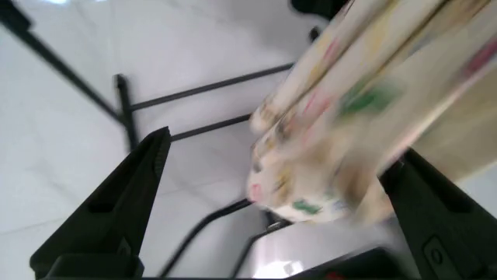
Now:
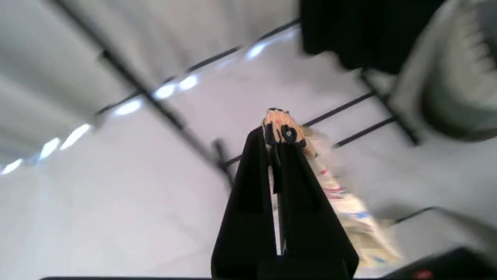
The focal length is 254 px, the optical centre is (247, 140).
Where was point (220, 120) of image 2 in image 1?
[131, 52]
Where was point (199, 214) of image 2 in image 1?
[78, 169]
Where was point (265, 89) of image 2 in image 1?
[197, 23]
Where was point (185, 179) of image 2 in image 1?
[67, 121]
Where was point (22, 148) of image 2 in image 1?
out of view
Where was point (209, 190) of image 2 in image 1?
[98, 141]
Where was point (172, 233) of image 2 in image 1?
[34, 191]
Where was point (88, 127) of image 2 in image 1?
out of view
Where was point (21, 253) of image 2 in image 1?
out of view
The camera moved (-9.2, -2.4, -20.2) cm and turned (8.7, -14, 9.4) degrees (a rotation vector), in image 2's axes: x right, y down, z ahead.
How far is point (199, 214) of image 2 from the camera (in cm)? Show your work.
Same point in image 1: (78, 169)
Lens distortion: small
Corrected for the turn = (78, 169) rotated by (-8.7, 14, -9.4) degrees = (161, 224)
Parallax in x = 161 - 199 = -38 px
Pixels from centre = 161 - 247 = -86 px
Depth = (focal length · move right - pixels from centre · move ahead) / parallax = (254 · (-9.2) - (-86) · (-20.2)) / (-38) = (-2336.8 - 1737.2) / (-38) = -4074 / (-38) = 107.2 cm
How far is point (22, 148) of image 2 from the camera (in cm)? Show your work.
Same point in image 1: out of view, so can't triangulate
Depth ≈ 134.0 cm
